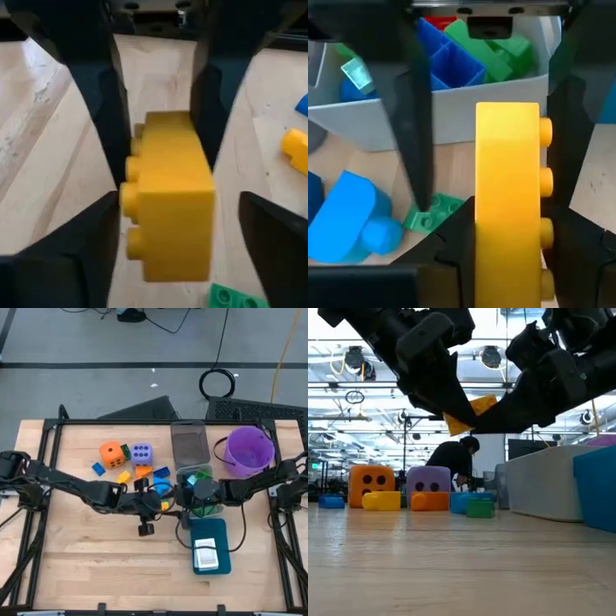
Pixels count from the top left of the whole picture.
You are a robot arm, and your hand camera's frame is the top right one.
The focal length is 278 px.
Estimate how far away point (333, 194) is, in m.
0.205
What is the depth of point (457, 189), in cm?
22.8
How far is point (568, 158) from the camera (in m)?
0.102
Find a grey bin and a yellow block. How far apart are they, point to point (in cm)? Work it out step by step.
Grey bin: at (461, 120), depth ≈ 20.4 cm
Yellow block: at (504, 188), depth ≈ 8.5 cm
Difference in the image plane ≈ 4.2 cm
Depth difference = 20.4 - 8.5 = 11.9 cm
Total distance = √(difference in the image plane² + depth difference²) = √(4.2² + 11.9²) = 12.6 cm
